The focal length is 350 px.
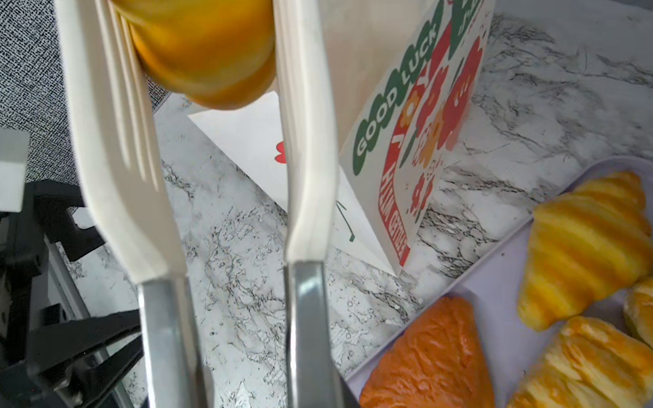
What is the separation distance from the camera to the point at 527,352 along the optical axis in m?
0.359

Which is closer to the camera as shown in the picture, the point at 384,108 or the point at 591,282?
the point at 384,108

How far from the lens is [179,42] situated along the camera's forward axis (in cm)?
8.3

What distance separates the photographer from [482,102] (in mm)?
437

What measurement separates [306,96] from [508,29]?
0.476 m

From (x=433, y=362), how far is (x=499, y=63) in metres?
0.322

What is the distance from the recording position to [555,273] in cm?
33.9

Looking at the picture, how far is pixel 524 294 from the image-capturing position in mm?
353

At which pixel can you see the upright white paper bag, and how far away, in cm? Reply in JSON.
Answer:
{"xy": [418, 63], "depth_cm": 18.7}

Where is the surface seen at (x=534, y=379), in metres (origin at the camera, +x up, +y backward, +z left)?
(-0.127, -0.322, -0.157)

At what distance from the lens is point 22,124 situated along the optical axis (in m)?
0.464

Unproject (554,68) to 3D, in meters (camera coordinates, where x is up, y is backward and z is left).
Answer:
(0.139, -0.432, -0.240)

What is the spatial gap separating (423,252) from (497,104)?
0.177 metres

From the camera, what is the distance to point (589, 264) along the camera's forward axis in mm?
331

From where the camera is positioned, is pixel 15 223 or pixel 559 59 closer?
pixel 15 223

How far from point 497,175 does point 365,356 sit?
225 mm

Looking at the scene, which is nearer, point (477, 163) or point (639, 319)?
point (639, 319)

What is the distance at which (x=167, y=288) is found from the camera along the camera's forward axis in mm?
63
